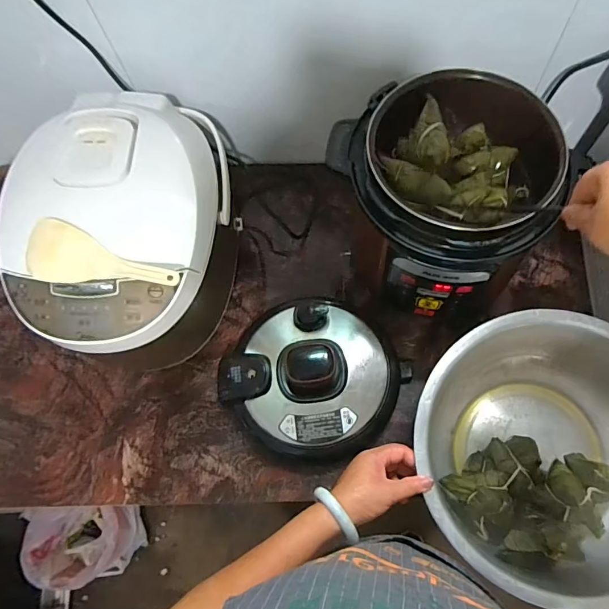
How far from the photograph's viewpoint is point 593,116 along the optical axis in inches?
27.45

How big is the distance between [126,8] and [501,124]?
1.890ft

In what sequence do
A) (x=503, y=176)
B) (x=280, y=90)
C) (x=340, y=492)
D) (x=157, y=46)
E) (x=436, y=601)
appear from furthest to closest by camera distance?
(x=280, y=90) > (x=157, y=46) > (x=503, y=176) > (x=340, y=492) > (x=436, y=601)

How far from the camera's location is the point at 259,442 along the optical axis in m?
0.617

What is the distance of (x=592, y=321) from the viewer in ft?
1.745

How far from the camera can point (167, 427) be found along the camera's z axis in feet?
2.117

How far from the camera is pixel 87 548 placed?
3.740 feet

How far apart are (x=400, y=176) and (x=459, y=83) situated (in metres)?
0.336

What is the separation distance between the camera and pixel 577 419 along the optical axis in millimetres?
579

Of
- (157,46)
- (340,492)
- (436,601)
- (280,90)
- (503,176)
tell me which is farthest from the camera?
(280,90)

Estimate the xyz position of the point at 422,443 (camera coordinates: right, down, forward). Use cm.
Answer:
(14.7, 17.4, 48.9)

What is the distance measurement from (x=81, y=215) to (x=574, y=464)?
0.663 meters

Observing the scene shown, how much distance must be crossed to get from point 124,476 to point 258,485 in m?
0.198

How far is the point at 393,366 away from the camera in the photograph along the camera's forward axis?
0.626m

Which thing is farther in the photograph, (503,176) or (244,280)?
(244,280)

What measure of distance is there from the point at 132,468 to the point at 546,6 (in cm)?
83.7

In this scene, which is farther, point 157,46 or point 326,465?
point 157,46

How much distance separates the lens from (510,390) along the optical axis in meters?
0.613

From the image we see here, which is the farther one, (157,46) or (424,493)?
(157,46)

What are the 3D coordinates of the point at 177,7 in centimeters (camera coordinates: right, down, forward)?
(-15.7, -37.7, 64.1)

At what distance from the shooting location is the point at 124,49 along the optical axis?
2.117 ft

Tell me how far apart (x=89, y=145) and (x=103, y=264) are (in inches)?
6.02

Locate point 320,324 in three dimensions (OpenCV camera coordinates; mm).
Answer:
(28, 36, 631)
